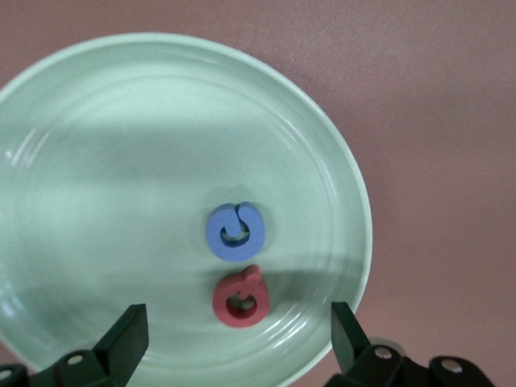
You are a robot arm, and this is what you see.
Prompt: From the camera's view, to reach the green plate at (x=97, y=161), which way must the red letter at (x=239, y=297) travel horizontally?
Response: left

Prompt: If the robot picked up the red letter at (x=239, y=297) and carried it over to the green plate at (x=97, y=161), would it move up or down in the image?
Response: up

